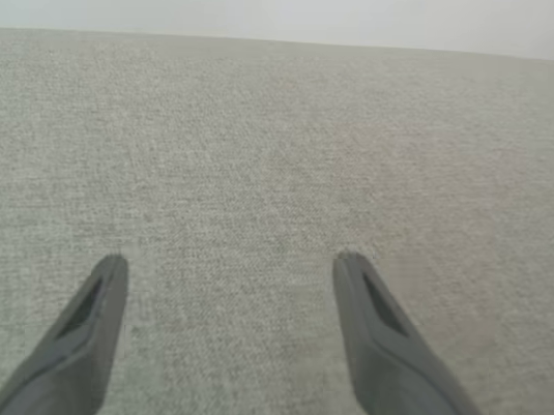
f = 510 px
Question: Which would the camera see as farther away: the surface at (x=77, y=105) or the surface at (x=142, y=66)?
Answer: the surface at (x=142, y=66)

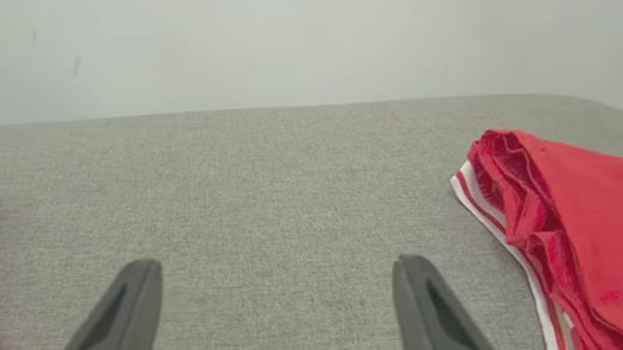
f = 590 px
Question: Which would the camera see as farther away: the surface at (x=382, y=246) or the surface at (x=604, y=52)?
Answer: the surface at (x=604, y=52)

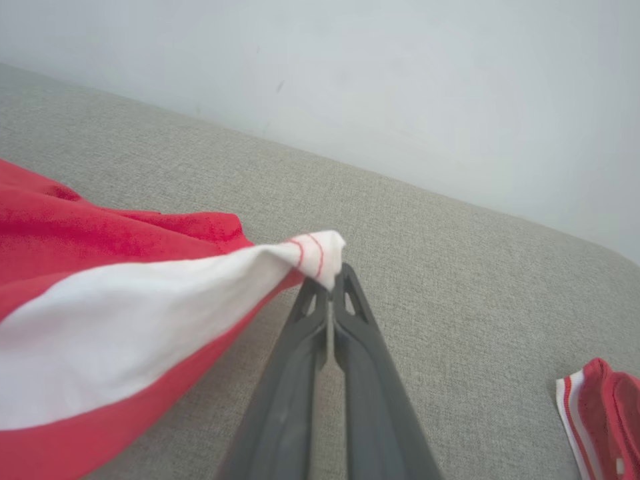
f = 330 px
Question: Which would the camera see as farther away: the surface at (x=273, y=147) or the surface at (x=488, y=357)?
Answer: the surface at (x=273, y=147)

